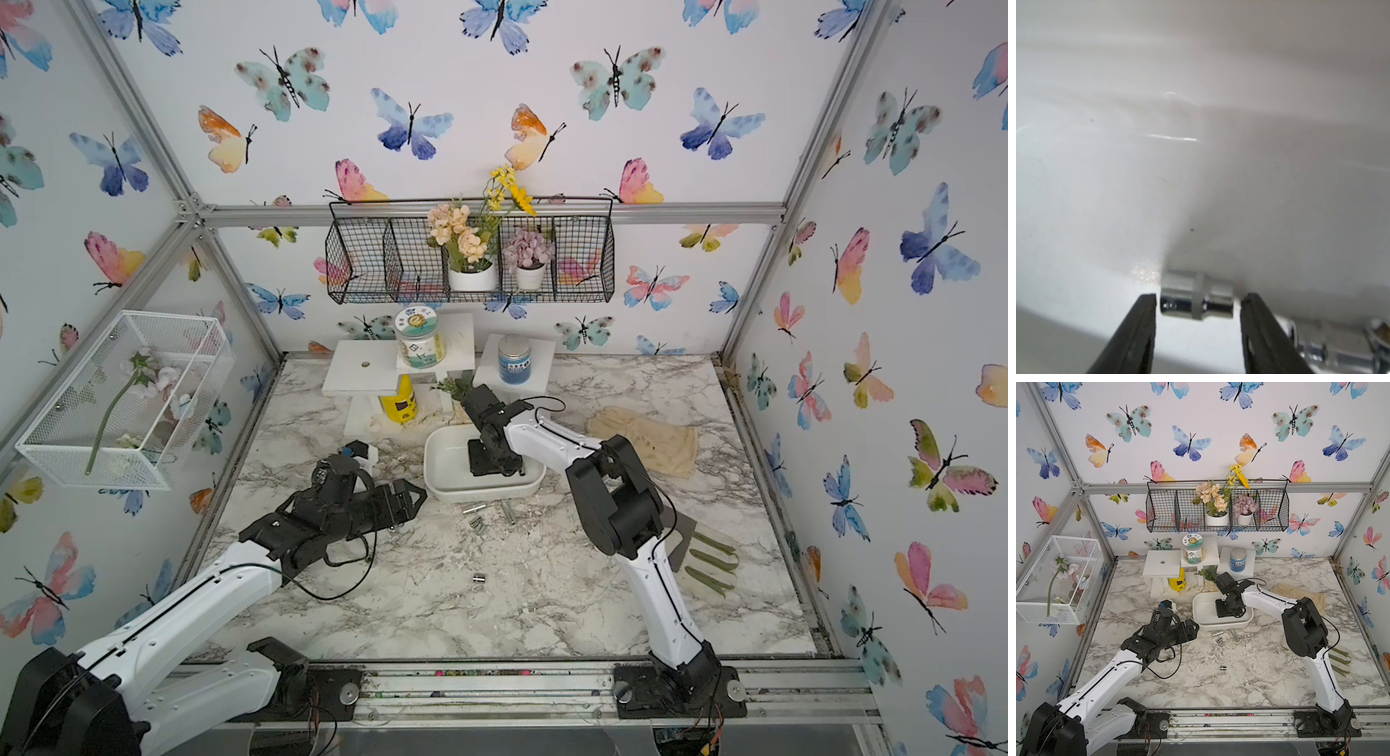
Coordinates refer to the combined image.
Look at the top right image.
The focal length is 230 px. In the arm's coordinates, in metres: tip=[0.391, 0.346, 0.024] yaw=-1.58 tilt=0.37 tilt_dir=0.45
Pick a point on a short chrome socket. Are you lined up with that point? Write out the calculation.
Short chrome socket: pixel (1196, 300)
Spot straight below the gripper: (1193, 310)
Gap right in the image ≈ 0.002 m
Gap up in the image ≈ 0.007 m
Image right, in the arm's axes = (cos(yaw), sin(yaw)) = (cos(-1.58), sin(-1.58)) = (-0.009, -1.000)
Image up, in the arm's axes = (-sin(yaw), cos(yaw)) = (1.000, -0.009)
Move = gap right × image right + gap up × image up = 0.002 × (-0.009, -1.000) + 0.007 × (1.000, -0.009) = (0.007, -0.002) m
Goal = tip + move = (0.391, 0.346) + (0.007, -0.002) = (0.398, 0.344) m
Distance to move = √(0.007² + (-0.002)²) = 0.007 m
Lined up (within 0.02 m)? 0.007 < 0.02, so yes
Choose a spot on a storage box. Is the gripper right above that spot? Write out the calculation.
Storage box: pixel (1075, 205)
Spot straight below the gripper: (1193, 310)
Gap right in the image ≈ -0.057 m
Gap up in the image ≈ 0.036 m
Image right, in the arm's axes = (cos(yaw), sin(yaw)) = (cos(-1.58), sin(-1.58)) = (-0.009, -1.000)
Image up, in the arm's axes = (-sin(yaw), cos(yaw)) = (1.000, -0.009)
Move = gap right × image right + gap up × image up = -0.057 × (-0.009, -1.000) + 0.036 × (1.000, -0.009) = (0.037, 0.057) m
Goal = tip + move = (0.391, 0.346) + (0.037, 0.057) = (0.428, 0.403) m
Distance to move = √(0.037² + 0.057²) = 0.068 m
Lined up (within 0.02 m)? 0.068 ≥ 0.02, so no
